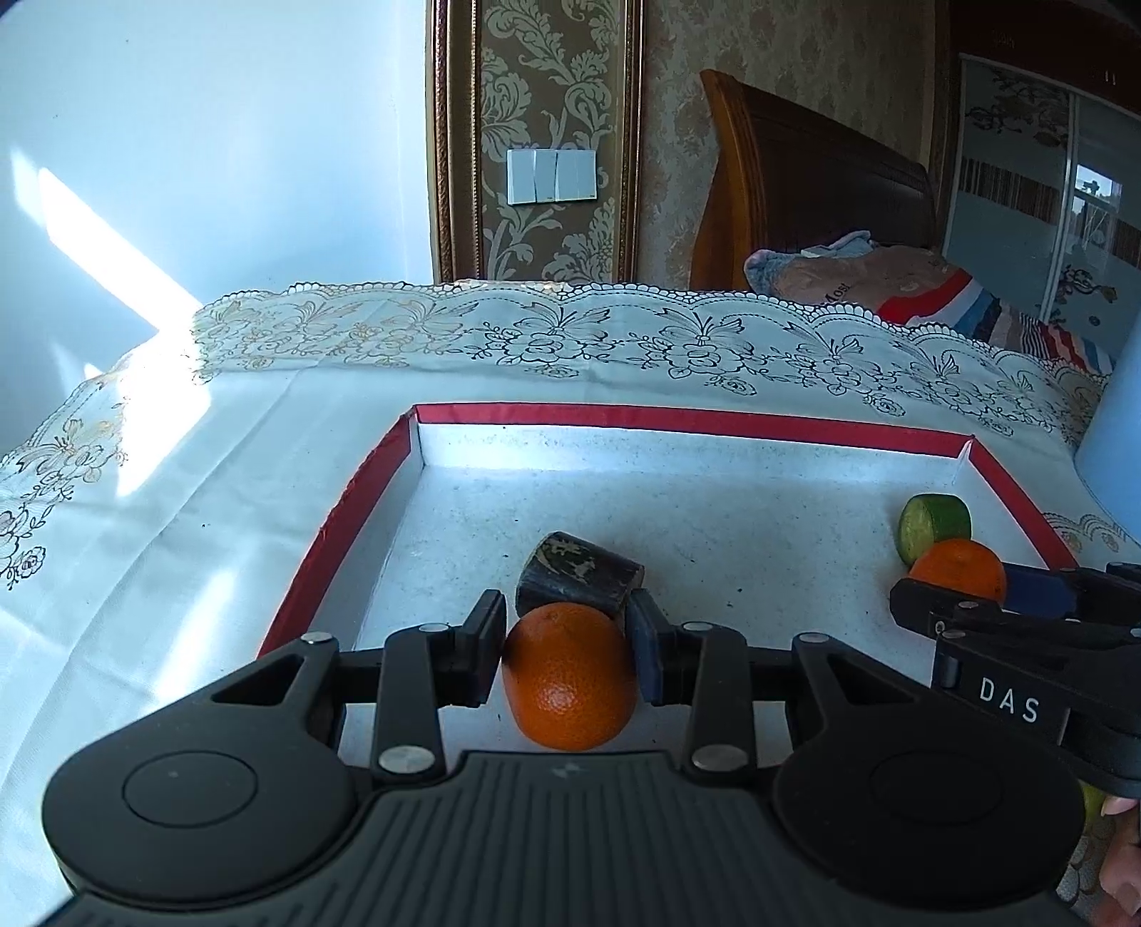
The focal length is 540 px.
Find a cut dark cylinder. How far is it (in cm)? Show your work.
Location: (568, 567)
Edge pixels: (521, 573), (643, 576)
Apparent size = sqrt((643 - 521)^2 + (576 - 573)^2) = 122 px
Actual size: about 4.0 cm
Distance from the camera = focal length * actual size / apparent size = 540 * 4.0 / 122 = 17.7 cm
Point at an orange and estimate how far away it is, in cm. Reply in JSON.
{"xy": [960, 565], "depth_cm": 16.5}
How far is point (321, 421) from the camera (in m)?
0.300
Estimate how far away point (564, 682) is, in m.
0.120
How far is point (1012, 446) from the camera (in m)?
0.304
